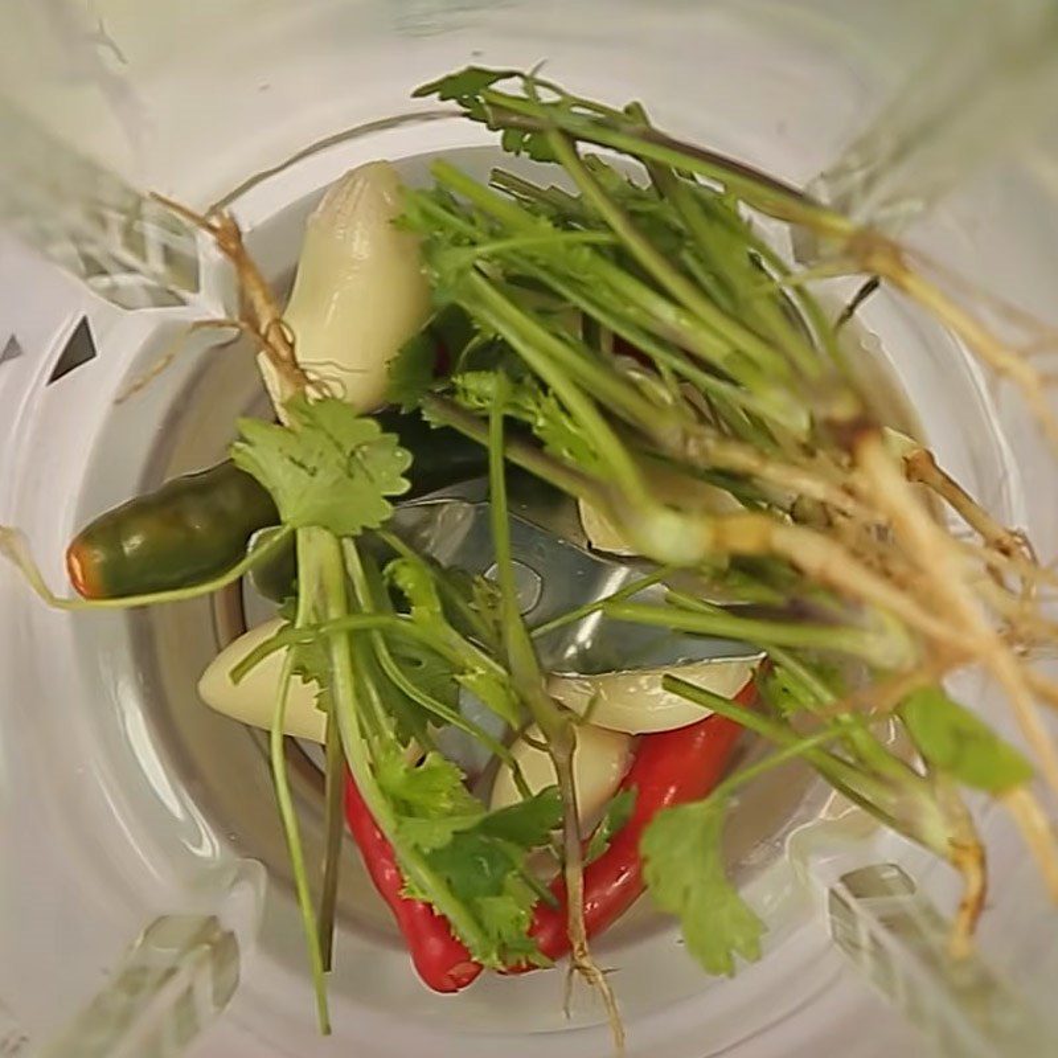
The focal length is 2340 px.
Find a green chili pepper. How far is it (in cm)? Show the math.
Location: (229, 521)
Opposite edges: (70, 573), (479, 446)
Size in pixels = √((479 - 70)² + (573 - 446)²) = 428 px
True size ≈ 5.5 cm
Distance from the camera = focal length × true size / size in pixels = 2340 × 5.5 / 428 = 30.1 cm
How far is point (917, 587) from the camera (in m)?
0.232
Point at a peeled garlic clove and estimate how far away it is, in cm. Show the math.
Location: (355, 288)
Opposite edges: (341, 397), (373, 162)
Size in pixels = √((373 - 341)² + (397 - 162)²) = 237 px
True size ≈ 3.0 cm
Distance from the camera = focal length × true size / size in pixels = 2340 × 3.0 / 237 = 29.6 cm
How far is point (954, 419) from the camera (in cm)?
32.1
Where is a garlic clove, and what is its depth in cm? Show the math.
Location: (646, 696)
Opposite edges: (556, 698), (746, 683)
Size in pixels = √((746 - 556)² + (698 - 683)²) = 191 px
True size ≈ 2.5 cm
Distance from the camera = focal length × true size / size in pixels = 2340 × 2.5 / 191 = 30.6 cm
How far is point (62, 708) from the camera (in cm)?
31.7
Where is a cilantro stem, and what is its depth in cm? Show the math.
Location: (546, 718)
Opposite edges: (499, 380), (620, 1052)
Size in pixels = √((620 - 499)² + (1052 - 380)²) = 683 px
True size ≈ 8.1 cm
Distance from the camera = focal length × true size / size in pixels = 2340 × 8.1 / 683 = 27.8 cm
